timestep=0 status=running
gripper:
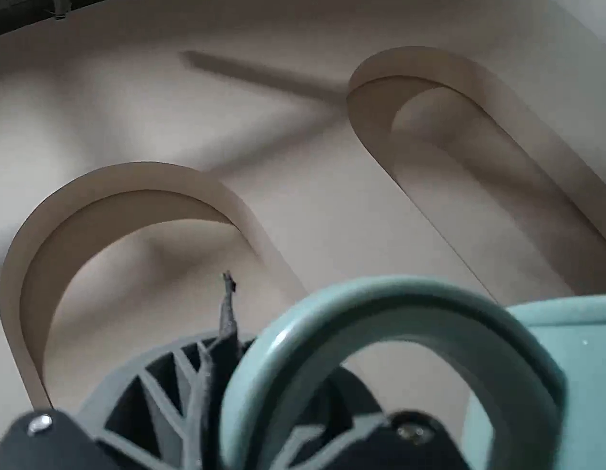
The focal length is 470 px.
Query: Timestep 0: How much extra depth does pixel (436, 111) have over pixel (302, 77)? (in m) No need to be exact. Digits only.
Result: 0.3
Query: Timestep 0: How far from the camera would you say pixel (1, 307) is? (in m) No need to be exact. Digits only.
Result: 1.2
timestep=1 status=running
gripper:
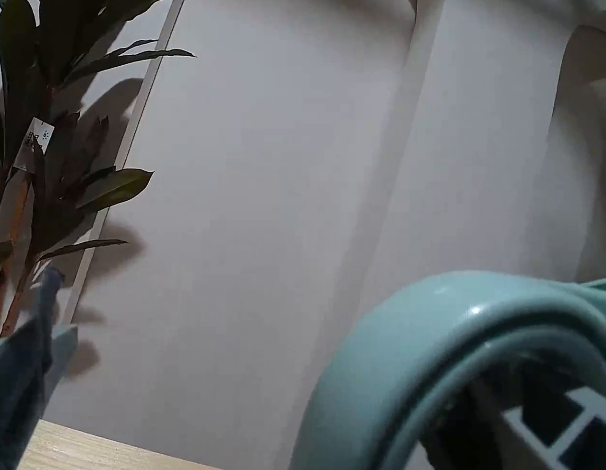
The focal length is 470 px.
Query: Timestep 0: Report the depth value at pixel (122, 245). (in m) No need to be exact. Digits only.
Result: 1.5
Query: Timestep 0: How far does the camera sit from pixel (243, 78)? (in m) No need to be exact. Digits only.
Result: 1.7
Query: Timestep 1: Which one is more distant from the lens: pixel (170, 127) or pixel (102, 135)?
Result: pixel (170, 127)
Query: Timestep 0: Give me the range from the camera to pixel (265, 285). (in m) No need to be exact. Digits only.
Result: 1.6
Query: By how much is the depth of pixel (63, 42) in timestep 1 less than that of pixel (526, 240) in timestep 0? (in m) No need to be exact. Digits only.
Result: 0.9
